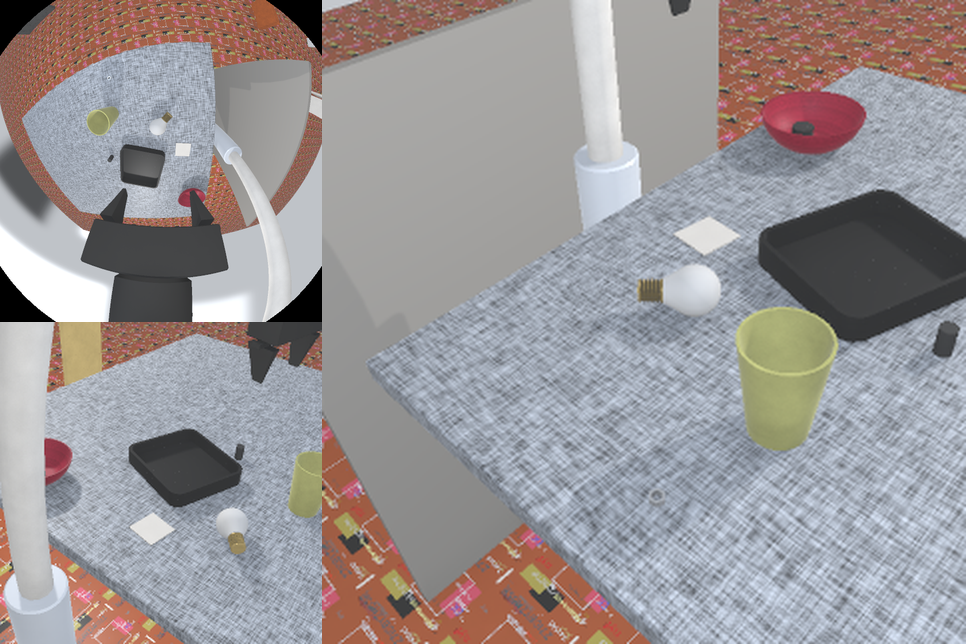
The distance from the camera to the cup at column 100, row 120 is 356 mm.
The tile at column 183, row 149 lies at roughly 454 mm from the camera.
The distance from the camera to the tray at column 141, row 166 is 509 mm.
